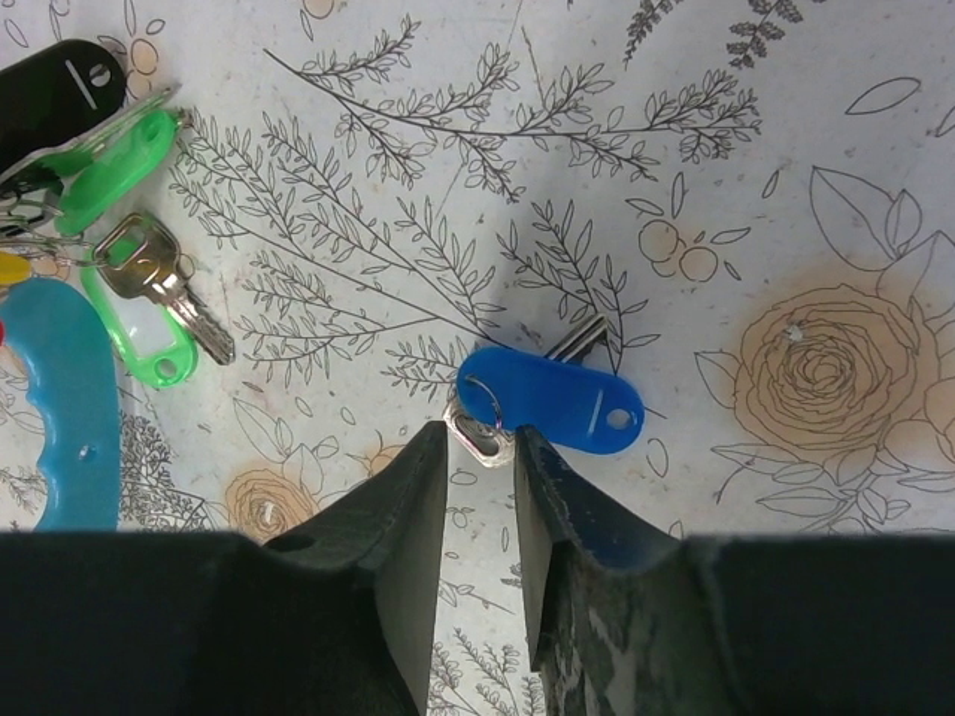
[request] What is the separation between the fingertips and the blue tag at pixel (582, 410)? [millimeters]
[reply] 27 millimeters
